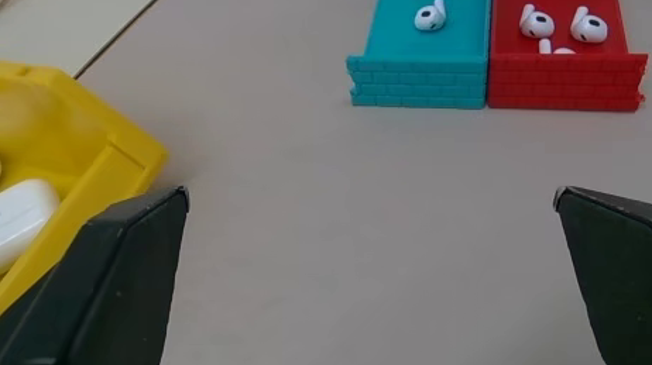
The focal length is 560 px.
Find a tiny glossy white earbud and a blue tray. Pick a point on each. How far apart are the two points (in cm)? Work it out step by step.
Tiny glossy white earbud: pixel (587, 28), depth: about 29.0 cm
Blue tray: pixel (414, 69), depth: about 27.8 cm
Gap across the image: about 9.8 cm
Depth gap = 29.0 - 27.8 = 1.2 cm
Distance = sqrt(gap across the image^2 + depth gap^2) = sqrt(9.8^2 + 1.2^2) = 9.9 cm
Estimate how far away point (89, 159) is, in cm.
27.5
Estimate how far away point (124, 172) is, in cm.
25.4
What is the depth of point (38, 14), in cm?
42.6
